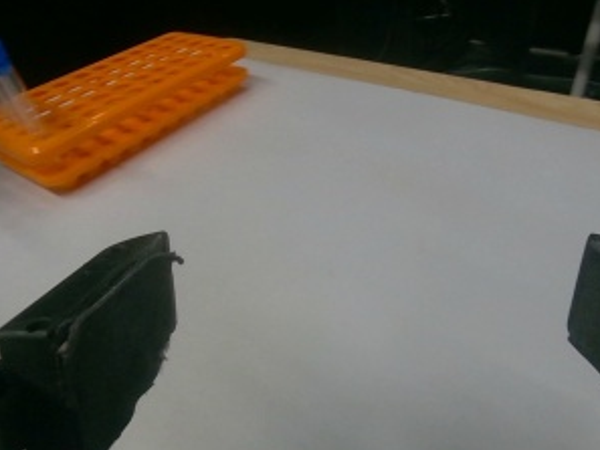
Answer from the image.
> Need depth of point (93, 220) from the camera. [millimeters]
342
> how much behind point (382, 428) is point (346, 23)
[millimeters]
1328
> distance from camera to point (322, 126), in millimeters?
408
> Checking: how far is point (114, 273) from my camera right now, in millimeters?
73
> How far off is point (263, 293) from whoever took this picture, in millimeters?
262
